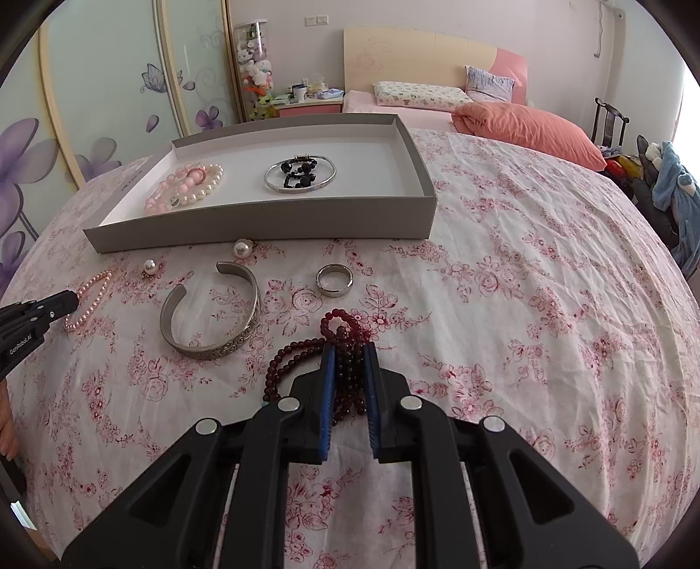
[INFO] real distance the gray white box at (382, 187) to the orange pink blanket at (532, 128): 108 centimetres
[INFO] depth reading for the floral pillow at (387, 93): 138 centimetres
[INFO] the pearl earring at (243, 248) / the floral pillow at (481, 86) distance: 220 centimetres
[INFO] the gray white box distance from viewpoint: 23 centimetres
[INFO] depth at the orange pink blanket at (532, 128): 79 centimetres
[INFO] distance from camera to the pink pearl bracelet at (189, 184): 23 centimetres
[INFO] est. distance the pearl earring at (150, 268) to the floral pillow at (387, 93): 174 centimetres
